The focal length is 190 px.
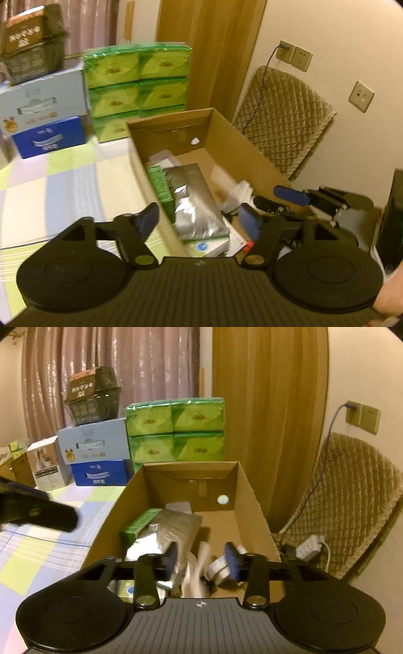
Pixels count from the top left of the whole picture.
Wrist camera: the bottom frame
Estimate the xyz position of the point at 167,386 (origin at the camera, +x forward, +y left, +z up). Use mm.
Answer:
(1218, 255, 865)

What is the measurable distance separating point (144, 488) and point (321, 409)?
76.2 centimetres

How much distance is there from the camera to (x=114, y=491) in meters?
0.542

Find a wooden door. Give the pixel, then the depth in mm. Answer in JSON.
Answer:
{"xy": [269, 415], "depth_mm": 636}

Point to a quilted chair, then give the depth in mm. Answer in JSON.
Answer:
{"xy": [357, 490], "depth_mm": 437}

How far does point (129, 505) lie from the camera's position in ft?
1.035

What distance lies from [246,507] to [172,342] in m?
1.402

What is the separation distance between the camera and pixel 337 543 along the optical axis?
50.7 centimetres

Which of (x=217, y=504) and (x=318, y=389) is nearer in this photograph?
(x=217, y=504)

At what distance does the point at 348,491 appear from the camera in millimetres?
481

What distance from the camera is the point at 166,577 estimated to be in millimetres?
94

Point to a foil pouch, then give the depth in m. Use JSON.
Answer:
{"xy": [176, 526], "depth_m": 0.303}

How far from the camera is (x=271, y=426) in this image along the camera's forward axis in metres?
0.661

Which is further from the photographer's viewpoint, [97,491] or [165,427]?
[97,491]

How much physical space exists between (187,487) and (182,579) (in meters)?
0.217

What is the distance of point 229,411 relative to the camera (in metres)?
0.628

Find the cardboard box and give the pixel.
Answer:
(242,488)

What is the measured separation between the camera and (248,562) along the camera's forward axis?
9.6 centimetres

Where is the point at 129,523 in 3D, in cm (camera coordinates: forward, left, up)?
(30.3, 12.1, -3.9)

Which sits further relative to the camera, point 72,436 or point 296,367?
point 296,367

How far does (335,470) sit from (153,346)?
1434mm
